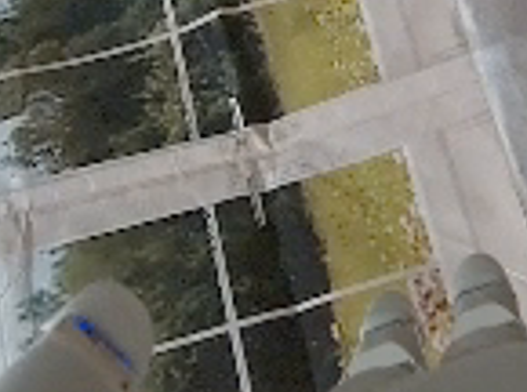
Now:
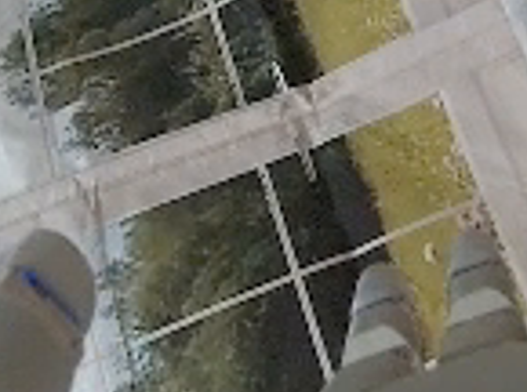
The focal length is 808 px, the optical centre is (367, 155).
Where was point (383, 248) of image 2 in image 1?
[328, 306]
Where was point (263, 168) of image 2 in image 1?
[210, 208]
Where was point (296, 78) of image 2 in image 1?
[254, 116]
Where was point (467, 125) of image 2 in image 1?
[428, 185]
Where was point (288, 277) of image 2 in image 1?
[224, 328]
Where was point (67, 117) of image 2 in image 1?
[6, 132]
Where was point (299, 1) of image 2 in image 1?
[266, 36]
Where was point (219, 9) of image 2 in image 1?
[182, 35]
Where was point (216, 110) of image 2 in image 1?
[166, 141]
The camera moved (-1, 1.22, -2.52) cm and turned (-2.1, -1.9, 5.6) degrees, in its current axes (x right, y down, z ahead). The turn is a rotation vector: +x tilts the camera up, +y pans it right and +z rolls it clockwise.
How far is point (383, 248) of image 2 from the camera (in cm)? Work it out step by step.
Match in image 1: (328, 306)
Lens distortion: small, but non-square pixels can throw off triangulation
Depth ≈ 49.9 cm
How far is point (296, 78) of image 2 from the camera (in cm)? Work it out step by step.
Match in image 1: (254, 116)
Lens distortion: small, but non-square pixels can throw off triangulation
Depth ≈ 54.1 cm
